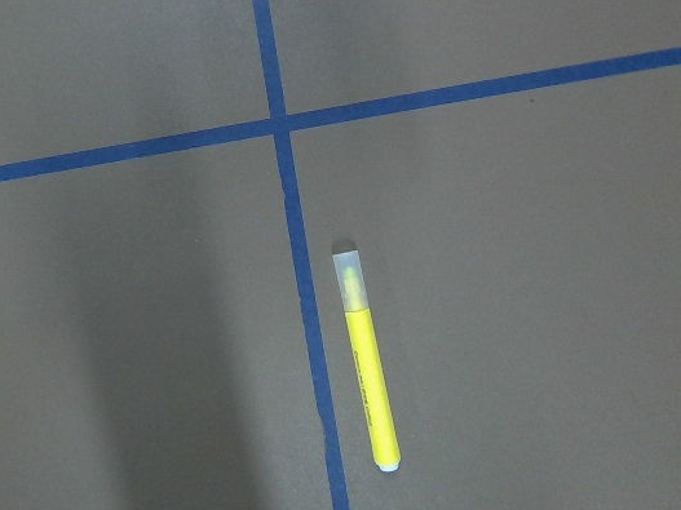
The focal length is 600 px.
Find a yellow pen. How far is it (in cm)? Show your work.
Pixel: (349, 271)
Edge pixels: (344, 252), (390, 472)
Span in pixels = sqrt((390 - 344)**2 + (472 - 252)**2) = 225 px
Real span ~ 13.5 cm
Depth = focal length * real span / span in pixels = 600 * 13.5 / 225 = 36.0 cm
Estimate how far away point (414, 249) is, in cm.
36.6
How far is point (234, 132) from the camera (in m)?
0.371
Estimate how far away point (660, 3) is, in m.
0.356
